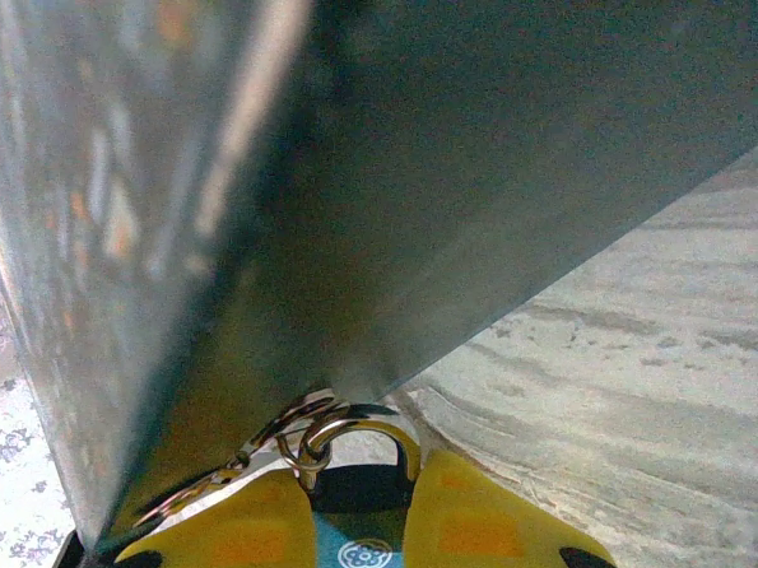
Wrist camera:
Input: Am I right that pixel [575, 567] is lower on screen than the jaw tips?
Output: Yes.
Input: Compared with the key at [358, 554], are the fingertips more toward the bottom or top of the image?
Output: The fingertips are closer to the top edge than the key at [358, 554].
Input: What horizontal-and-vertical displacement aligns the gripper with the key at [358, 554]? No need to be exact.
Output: Shift it 0 centimetres right and 1 centimetre down.
